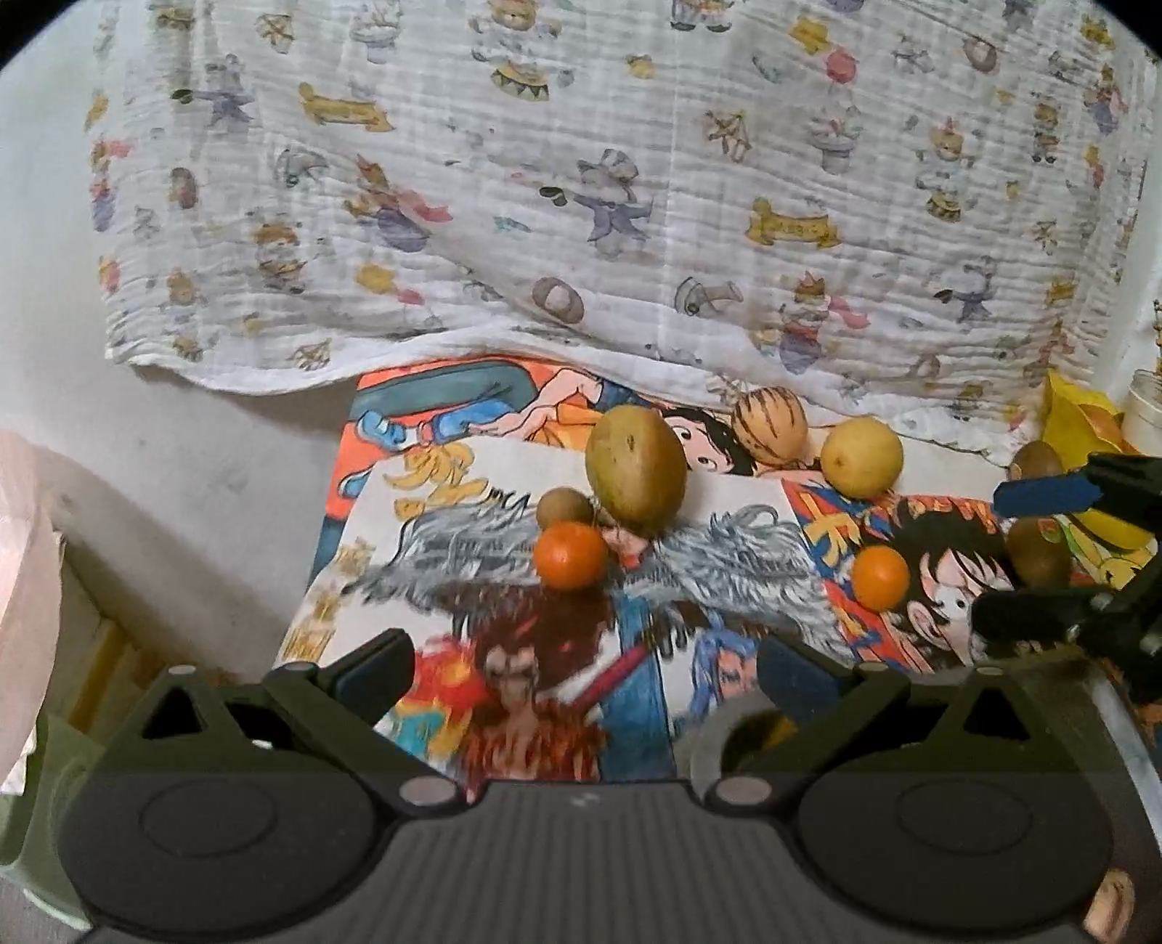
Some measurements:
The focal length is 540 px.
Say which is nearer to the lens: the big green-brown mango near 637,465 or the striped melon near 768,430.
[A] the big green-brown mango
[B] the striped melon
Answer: A
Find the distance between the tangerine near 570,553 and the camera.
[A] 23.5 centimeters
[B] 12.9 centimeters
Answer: A
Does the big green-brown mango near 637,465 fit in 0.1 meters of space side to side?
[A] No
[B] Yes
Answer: B
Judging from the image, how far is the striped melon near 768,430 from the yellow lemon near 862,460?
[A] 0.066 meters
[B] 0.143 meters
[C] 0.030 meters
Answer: A
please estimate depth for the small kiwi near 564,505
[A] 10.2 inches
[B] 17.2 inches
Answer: A
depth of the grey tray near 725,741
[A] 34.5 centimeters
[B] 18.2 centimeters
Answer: B
